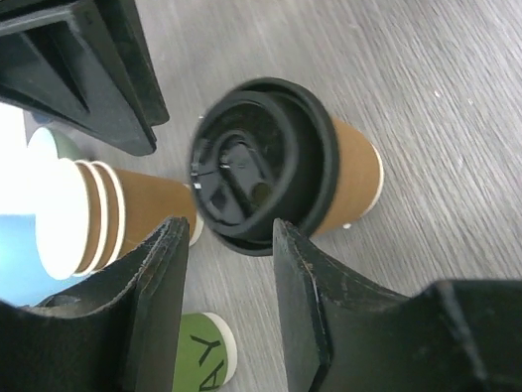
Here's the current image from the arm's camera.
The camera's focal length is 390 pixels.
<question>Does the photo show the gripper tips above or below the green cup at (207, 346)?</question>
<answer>above</answer>
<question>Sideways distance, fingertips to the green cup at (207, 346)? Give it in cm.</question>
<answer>1.9 left</answer>
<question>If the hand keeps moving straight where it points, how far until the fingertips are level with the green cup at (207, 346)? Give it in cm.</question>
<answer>0.9</answer>
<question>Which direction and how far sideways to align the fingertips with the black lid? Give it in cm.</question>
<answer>1.5 right</answer>
